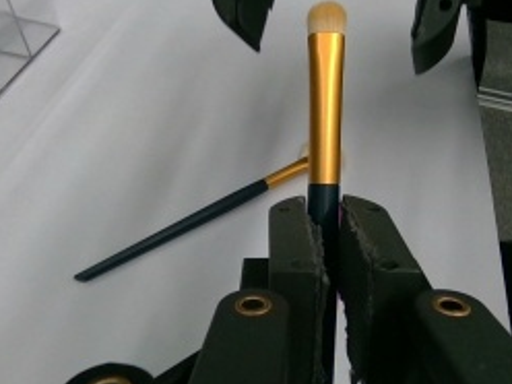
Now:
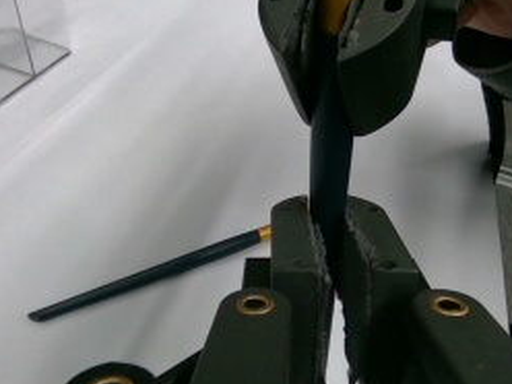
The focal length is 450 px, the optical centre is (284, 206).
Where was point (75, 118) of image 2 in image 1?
[78, 94]
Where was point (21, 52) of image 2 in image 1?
[14, 35]
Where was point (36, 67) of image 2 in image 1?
[31, 48]
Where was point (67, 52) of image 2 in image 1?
[57, 30]
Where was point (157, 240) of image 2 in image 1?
[176, 198]
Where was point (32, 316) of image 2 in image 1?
[77, 277]
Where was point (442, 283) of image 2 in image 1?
[440, 207]
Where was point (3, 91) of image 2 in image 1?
[5, 77]
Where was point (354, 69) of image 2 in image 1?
moved
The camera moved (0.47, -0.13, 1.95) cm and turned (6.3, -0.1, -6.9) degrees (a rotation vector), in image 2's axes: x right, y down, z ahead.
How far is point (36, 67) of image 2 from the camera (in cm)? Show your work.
In image 1: (31, 48)
Lens distortion: small
Without the rotation = (31, 48) rotated by (-6.3, 0.1, 6.9) degrees = (58, 74)
Disparity in x = 58 - 36 = 22 px
Pixels from centre = 58 - 284 = -226 px
Depth = (focal length × move right - pixels from centre × move ahead) / disparity = (450 × 0.47 - (-226) × 1.95) / 22 = (211.5 - (-440.7)) / 22 = 652.2 / 22 = 29.6 cm
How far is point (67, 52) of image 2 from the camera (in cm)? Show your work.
In image 1: (57, 30)
Lens distortion: small
Without the rotation = (57, 30) rotated by (-6.3, 0.1, 6.9) degrees = (86, 60)
Disparity in x = 86 - 67 = 19 px
Pixels from centre = 86 - 284 = -198 px
Depth = (focal length × move right - pixels from centre × move ahead) / disparity = (450 × 0.47 - (-198) × 1.95) / 19 = (211.5 - (-386.1)) / 19 = 597.6 / 19 = 31.5 cm
